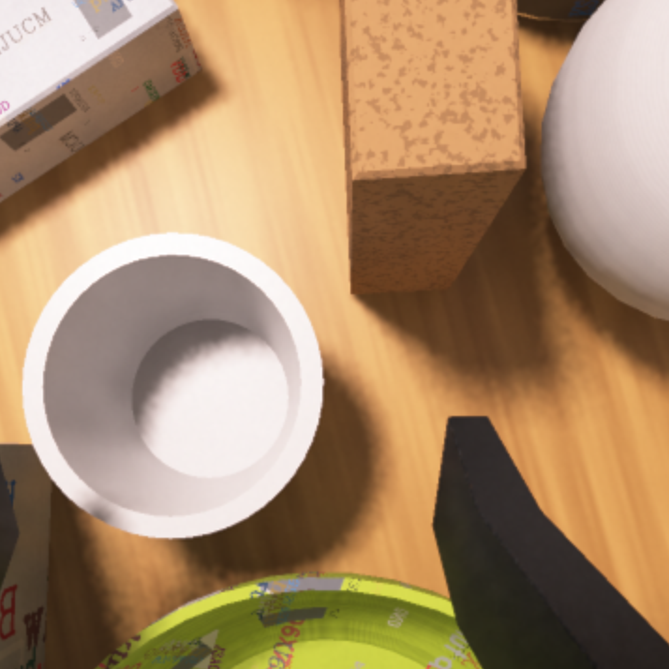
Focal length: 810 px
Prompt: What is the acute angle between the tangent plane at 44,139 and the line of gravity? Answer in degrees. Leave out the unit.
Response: 0

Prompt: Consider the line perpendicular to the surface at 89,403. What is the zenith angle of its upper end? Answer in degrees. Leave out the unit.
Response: 83

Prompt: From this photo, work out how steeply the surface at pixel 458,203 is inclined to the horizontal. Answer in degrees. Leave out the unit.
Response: 90

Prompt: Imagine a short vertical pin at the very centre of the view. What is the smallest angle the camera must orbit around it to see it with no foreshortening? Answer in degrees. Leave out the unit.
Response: 82

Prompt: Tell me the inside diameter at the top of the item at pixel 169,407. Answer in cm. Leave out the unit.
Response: 4.5

